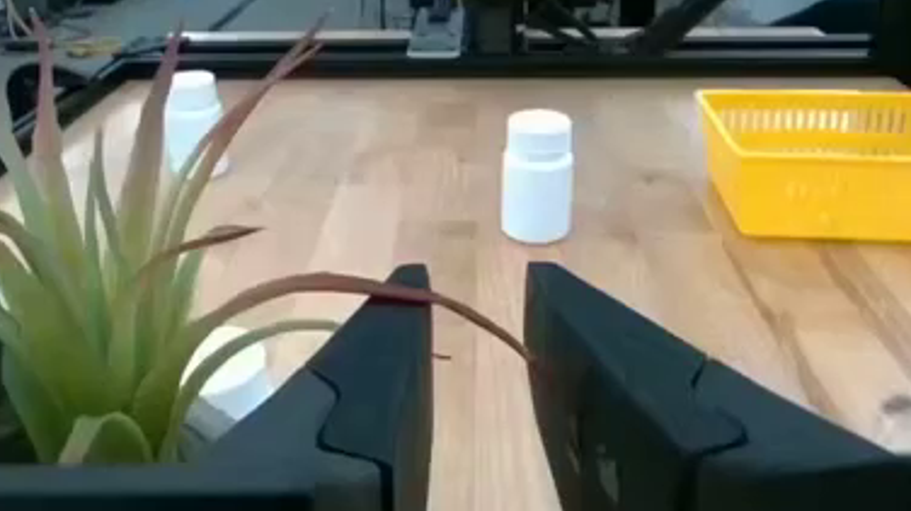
The real-world width of the bottle at column 541, row 158 is close to 38 millimeters.
From one end to the other, the bottle at column 541, row 158 is roughly 77 millimeters.
